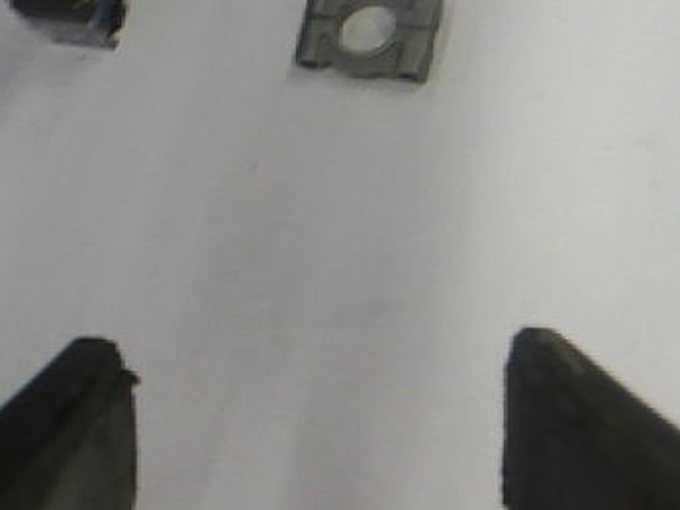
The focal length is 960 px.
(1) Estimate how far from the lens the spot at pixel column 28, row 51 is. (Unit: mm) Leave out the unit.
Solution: 416
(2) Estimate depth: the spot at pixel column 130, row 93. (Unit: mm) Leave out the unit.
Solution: 398
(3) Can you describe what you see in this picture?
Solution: I see a pale, mostly empty surface with a grey squarish piece that has a round hole at the top edge, part of a dark object in the top left corner, and my two dark gripper fingers at the bottom corners.
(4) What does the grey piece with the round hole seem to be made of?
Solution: It looks like it's made of metal, though it could be grey plastic.
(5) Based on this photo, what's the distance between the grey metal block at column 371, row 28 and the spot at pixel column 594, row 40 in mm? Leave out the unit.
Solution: 85
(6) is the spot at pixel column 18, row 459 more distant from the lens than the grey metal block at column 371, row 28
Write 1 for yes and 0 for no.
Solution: 0
